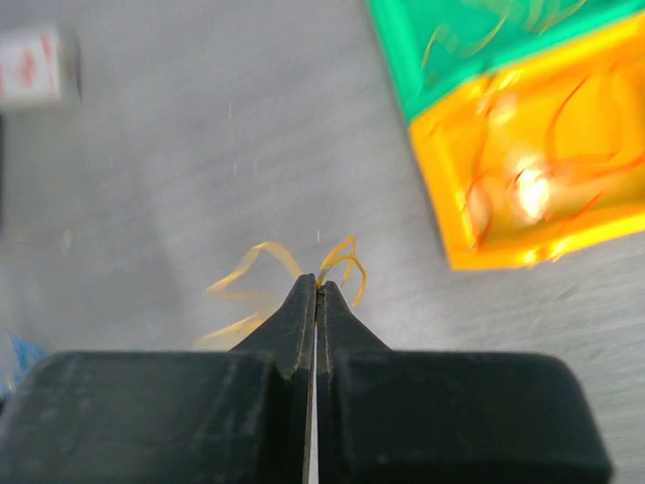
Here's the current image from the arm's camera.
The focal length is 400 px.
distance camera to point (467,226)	0.287 m
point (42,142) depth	0.460 m
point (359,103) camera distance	0.351 m
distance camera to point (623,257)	0.299 m
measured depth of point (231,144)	0.390 m
